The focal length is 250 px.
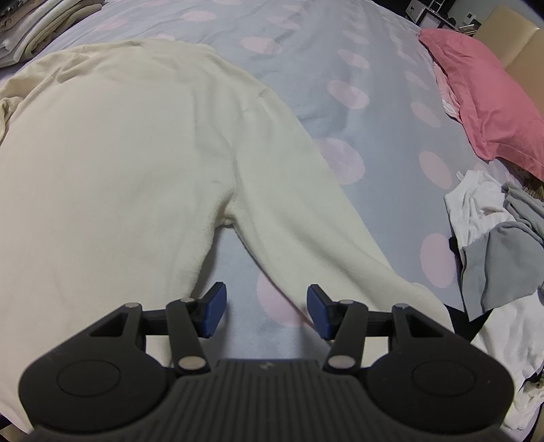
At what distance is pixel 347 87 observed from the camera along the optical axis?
0.346m

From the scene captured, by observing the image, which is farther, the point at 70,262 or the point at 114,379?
the point at 70,262

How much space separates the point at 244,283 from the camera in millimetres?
200

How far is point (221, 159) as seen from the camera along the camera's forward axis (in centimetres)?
23.1

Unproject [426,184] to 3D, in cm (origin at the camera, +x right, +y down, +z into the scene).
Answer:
(22.0, -6.2, 30.1)

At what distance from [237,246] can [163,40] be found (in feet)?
1.159

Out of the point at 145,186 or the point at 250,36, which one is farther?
the point at 250,36

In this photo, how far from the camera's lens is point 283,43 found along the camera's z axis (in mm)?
368

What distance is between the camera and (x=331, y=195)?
0.828ft

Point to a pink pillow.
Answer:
(482, 102)

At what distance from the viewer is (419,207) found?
0.280m

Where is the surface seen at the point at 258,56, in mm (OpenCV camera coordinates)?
(-15, -269, 331)

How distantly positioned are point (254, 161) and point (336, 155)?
0.100m

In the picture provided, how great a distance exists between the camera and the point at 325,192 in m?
0.252

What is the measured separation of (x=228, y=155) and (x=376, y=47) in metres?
0.548

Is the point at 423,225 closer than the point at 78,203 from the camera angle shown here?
No

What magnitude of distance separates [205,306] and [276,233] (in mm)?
129

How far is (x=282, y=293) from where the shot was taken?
20.4 cm
